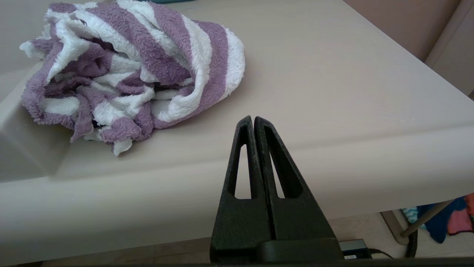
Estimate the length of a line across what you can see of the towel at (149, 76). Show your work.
Real size ≈ 16.7 cm
Edges: (27, 81), (243, 73)
Apparent size = √((243 − 27)² + (81 − 73)²) = 216 px
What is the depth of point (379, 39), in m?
0.31
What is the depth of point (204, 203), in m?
0.19
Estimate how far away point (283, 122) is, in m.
0.22
